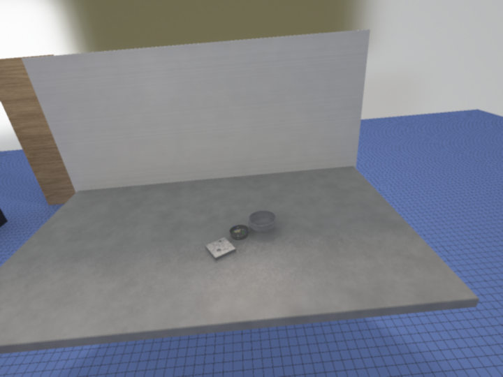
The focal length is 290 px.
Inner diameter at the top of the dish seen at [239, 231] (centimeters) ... 6cm
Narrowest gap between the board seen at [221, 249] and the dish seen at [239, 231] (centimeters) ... 2cm
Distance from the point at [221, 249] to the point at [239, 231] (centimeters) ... 11cm
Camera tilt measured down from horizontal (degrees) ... 28°
